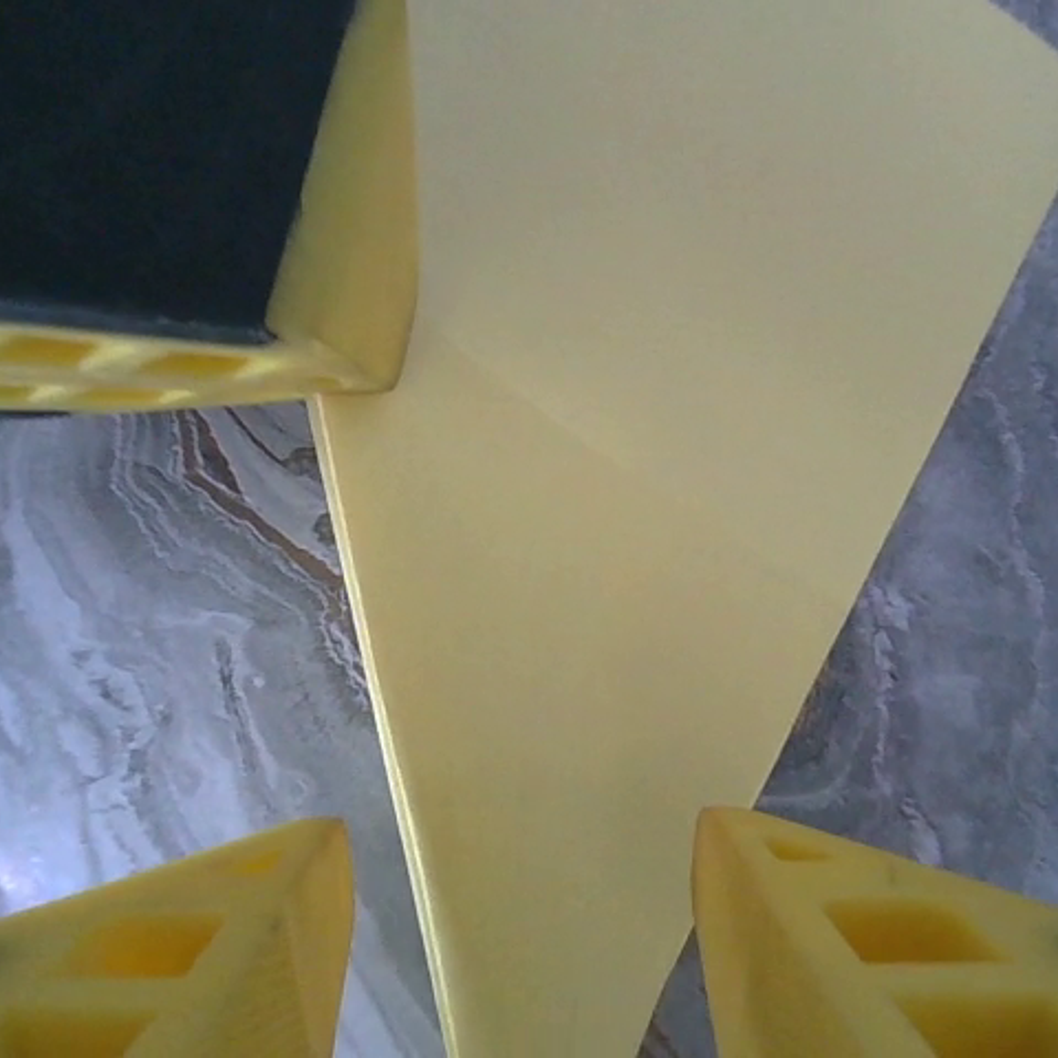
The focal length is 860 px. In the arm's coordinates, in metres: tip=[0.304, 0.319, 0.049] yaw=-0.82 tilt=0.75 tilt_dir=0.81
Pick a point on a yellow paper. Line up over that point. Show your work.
Yellow paper: pixel (724, 230)
Where the gripper would land: (536, 845)
Gap right in the image ≈ 0.034 m
Gap up in the image ≈ 0.093 m
Image right, in the arm's axes = (cos(yaw), sin(yaw)) = (cos(-0.82), sin(-0.82)) = (0.682, -0.731)
Image up, in the arm's axes = (-sin(yaw), cos(yaw)) = (0.731, 0.682)
Move = gap right * image right + gap up * image up = 0.034 * (0.682, -0.731) + 0.093 * (0.731, 0.682) = (0.091, 0.039) m
New position = tip + move = (0.304, 0.319) + (0.091, 0.039) = (0.395, 0.358) m
Distance to move = sqrt(0.091^2 + 0.039^2) = 0.099 m
Lined up to begin with (within 0.02 m)? 0.099 >= 0.02, so no
